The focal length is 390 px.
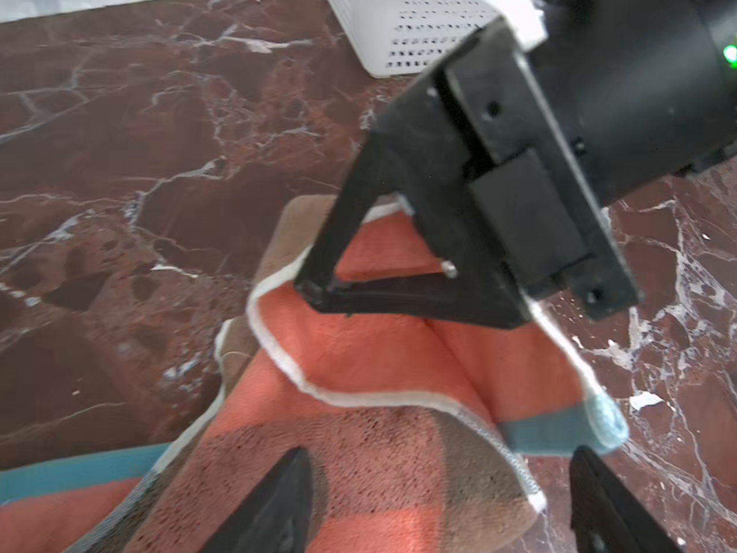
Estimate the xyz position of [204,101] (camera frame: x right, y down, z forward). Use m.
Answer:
(-0.136, -0.141, 0.359)

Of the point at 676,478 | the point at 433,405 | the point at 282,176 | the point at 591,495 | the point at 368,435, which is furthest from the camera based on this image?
the point at 282,176

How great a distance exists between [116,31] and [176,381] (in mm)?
323

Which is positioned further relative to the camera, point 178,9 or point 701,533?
point 178,9

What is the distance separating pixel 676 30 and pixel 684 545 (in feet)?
0.913

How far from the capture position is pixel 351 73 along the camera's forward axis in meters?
0.400

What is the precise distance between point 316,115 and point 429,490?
0.981 ft

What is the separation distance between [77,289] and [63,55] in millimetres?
219

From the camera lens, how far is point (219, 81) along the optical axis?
0.373 meters

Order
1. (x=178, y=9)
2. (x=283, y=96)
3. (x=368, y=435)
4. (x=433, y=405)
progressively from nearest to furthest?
(x=433, y=405) < (x=368, y=435) < (x=283, y=96) < (x=178, y=9)

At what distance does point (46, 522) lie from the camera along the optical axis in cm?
21.7

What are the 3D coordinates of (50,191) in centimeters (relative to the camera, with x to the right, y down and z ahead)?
(-20.7, -5.5, 30.3)

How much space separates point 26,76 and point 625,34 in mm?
432

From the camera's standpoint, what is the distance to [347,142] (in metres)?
0.353

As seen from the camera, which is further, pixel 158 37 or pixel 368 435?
pixel 158 37

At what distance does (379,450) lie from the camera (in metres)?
0.209

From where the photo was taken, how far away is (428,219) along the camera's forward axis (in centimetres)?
9.9

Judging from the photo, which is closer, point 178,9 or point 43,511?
point 43,511

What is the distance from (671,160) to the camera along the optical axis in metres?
0.085

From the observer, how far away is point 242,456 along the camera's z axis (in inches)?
8.29

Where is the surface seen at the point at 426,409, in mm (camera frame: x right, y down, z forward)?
(32, 64, 207)

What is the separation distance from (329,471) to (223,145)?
0.249 meters

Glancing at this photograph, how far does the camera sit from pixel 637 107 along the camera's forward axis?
3.11 inches
